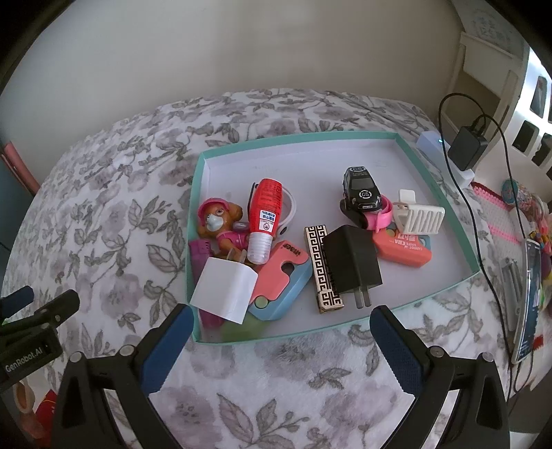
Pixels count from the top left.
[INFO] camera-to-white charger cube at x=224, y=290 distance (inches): 5.6
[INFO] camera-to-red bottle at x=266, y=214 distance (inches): 6.8
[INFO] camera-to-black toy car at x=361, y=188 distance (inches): 7.0
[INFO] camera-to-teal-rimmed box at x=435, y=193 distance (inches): 8.3
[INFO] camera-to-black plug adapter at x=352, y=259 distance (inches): 6.1
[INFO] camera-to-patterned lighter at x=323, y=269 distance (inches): 7.0
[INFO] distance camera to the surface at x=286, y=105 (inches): 13.7
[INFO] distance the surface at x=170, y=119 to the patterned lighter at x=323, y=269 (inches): 17.9
